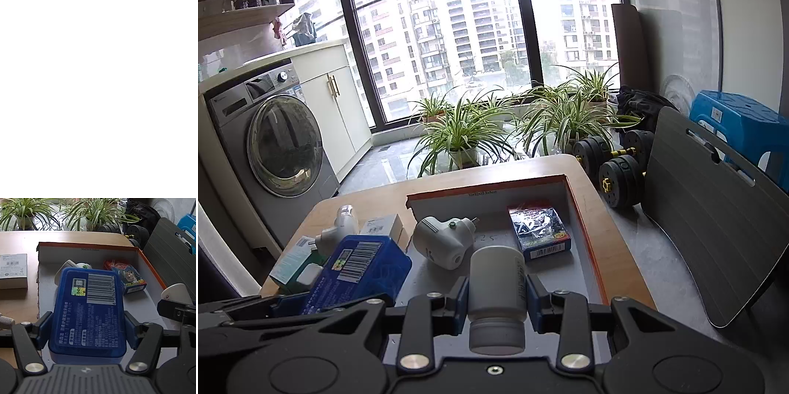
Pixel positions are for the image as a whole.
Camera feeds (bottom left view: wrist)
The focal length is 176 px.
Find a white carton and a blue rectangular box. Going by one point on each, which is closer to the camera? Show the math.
White carton: pixel (12, 270), depth ≈ 29.3 cm
Blue rectangular box: pixel (89, 314), depth ≈ 13.1 cm
Compare the depths: 13.1 < 29.3
Closer to the camera: blue rectangular box
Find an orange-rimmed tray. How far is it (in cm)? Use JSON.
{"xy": [149, 265], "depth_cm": 35.7}
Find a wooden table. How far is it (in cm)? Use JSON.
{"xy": [12, 239], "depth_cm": 41.7}
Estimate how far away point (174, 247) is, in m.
0.795
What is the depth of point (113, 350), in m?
0.113
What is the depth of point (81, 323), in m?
0.125
